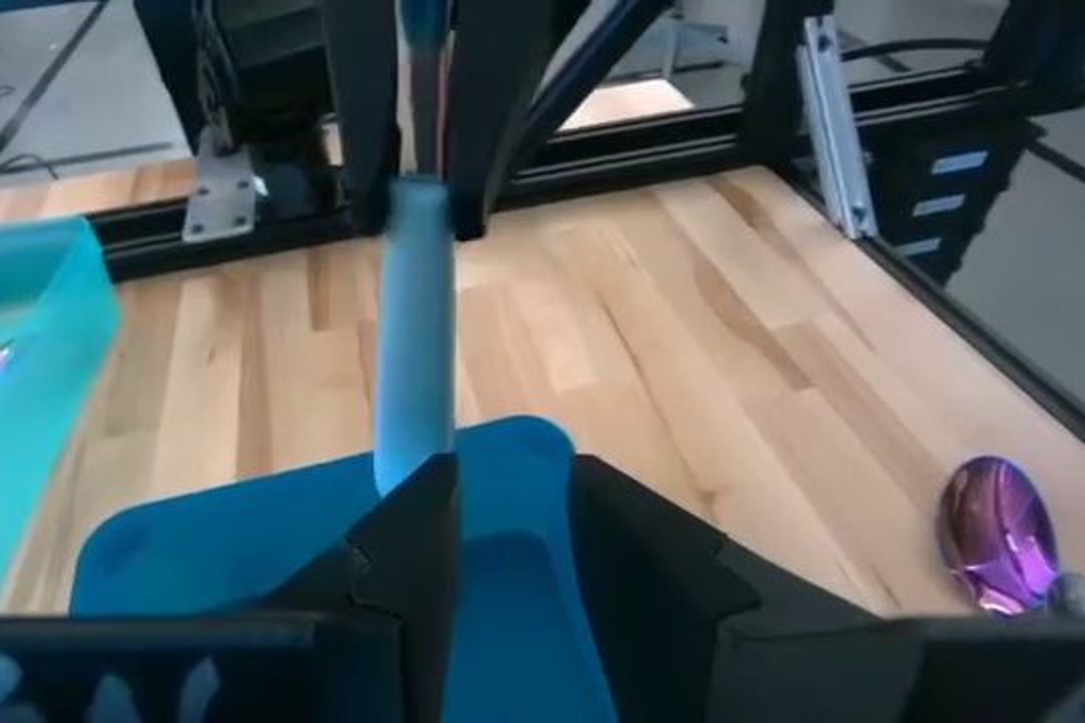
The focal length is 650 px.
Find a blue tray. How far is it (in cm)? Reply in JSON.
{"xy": [197, 551], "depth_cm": 26.0}
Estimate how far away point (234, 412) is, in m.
0.36
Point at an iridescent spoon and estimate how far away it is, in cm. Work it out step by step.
Position in the image: (997, 539)
Edges: (957, 579), (1052, 526)
Apparent size = sqrt((1052 - 957)**2 + (579 - 526)**2) = 109 px
Actual size ~ 4.4 cm
Depth = focal length * actual size / apparent size = 650 * 4.4 / 109 = 26.2 cm
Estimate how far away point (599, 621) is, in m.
0.09
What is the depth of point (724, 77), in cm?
243.2
